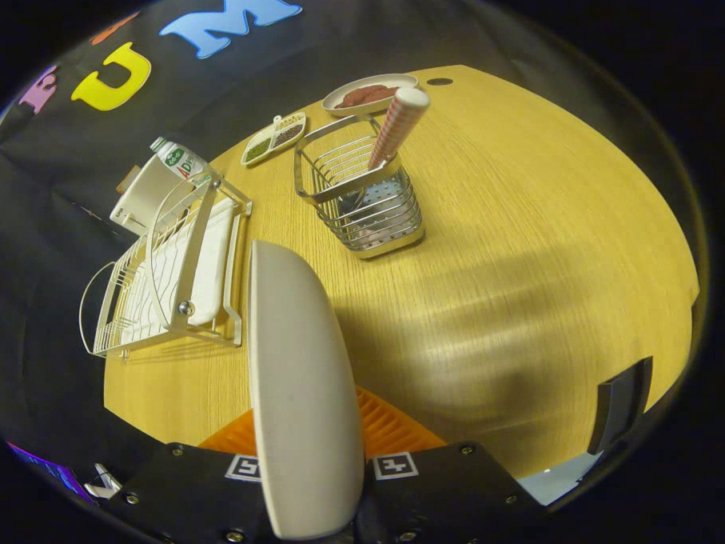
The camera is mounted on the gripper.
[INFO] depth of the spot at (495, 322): 17cm
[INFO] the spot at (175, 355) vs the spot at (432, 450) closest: the spot at (432, 450)
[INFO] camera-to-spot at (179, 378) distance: 26cm
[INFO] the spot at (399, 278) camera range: 22cm
